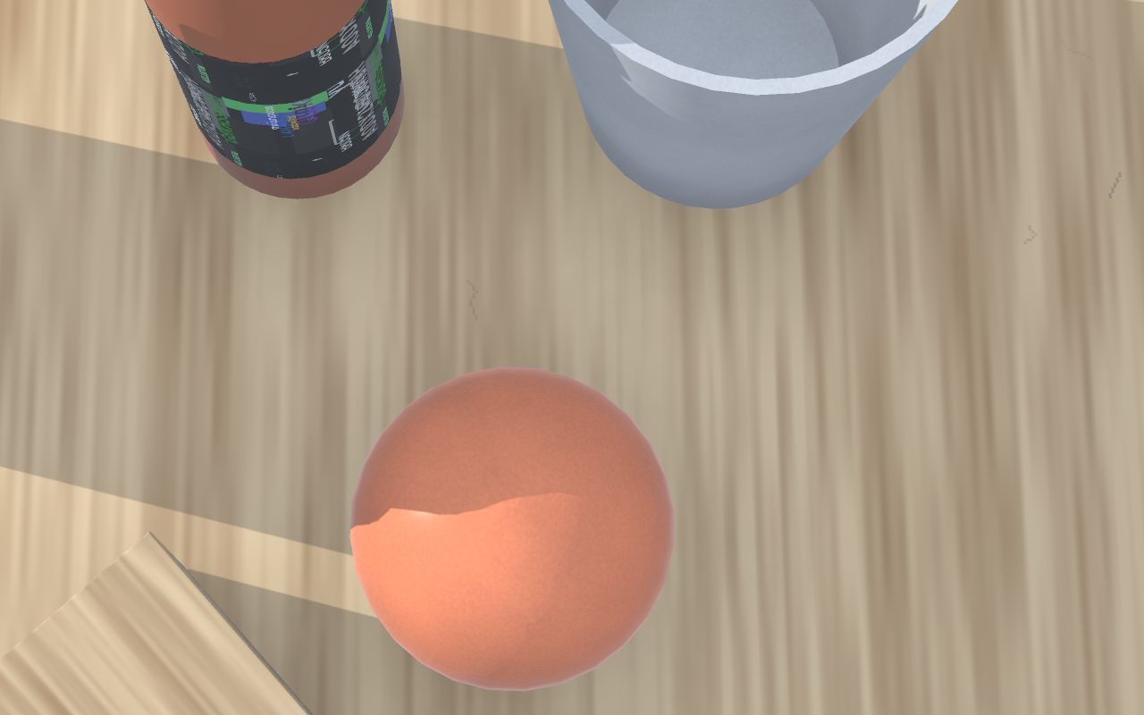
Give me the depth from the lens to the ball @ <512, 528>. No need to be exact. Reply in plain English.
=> The ball @ <512, 528> has a depth from the camera of 18 inches.
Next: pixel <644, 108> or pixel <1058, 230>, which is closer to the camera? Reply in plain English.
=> Between pixel <644, 108> and pixel <1058, 230>, the one more in the foreground is pixel <644, 108>.
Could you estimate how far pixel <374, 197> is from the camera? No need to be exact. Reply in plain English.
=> The z-distance from the camera to pixel <374, 197> is 21 inches.
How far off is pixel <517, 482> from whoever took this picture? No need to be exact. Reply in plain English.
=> The camera sees pixel <517, 482> at a depth of 18 inches.
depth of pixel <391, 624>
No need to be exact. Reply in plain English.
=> The camera is separated from pixel <391, 624> by 19 inches.
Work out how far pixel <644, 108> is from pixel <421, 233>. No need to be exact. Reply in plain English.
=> Pixel <421, 233> lies at a distance from pixel <644, 108> of about 4 inches.
